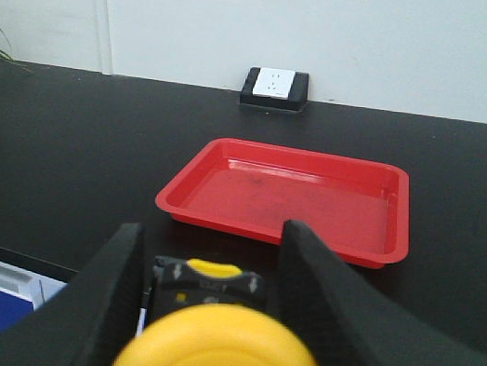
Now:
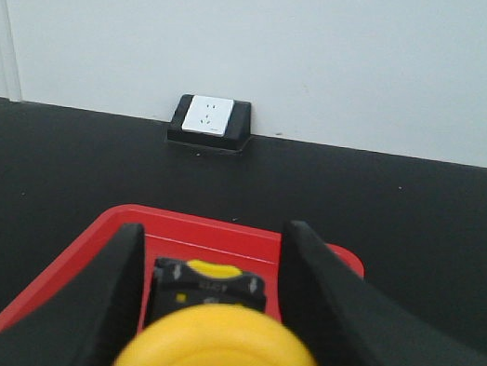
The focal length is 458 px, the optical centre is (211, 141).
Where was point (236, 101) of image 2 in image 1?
[297, 72]
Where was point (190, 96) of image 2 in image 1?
[258, 68]
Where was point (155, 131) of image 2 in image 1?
[229, 97]
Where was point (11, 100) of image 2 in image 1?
[104, 73]
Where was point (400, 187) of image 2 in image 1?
[434, 137]
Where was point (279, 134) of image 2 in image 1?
[331, 100]
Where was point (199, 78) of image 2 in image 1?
[265, 54]
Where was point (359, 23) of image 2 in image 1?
[402, 7]
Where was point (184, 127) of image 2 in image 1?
[254, 92]
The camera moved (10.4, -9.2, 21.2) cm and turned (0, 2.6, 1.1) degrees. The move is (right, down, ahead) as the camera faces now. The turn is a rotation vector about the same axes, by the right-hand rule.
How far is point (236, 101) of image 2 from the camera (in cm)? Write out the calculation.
Match in image 1: (297, 72)
Lens distortion: small
Without the rotation = (297, 72) rotated by (0, -2.6, -1.1) degrees = (274, 71)
Disparity in x = 274 - 236 = 38 px
Pixels from centre = 274 - 211 = 63 px
Depth = (focal length * move right - pixels from centre * move ahead) / disparity = (458 * 10.4 - 63 * 21.2) / 38 = (4763.2 - 1335.6) / 38 = 3427.6 / 38 = 90.2 cm
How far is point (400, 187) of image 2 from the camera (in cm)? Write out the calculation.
Match in image 1: (434, 137)
Lens distortion: small
Without the rotation = (434, 137) rotated by (0, -2.6, -1.1) degrees = (409, 133)
Disparity in y = 133 - 187 = -54 px
Pixels from centre = 133 - 141 = -8 px
Depth = (focal length * move down - pixels from centre * move ahead) / disparity = (458 * (-9.2) - (-8) * 21.2) / (-54) = (-4213.6 - (-169.6)) / (-54) = -4044 / (-54) = 74.9 cm
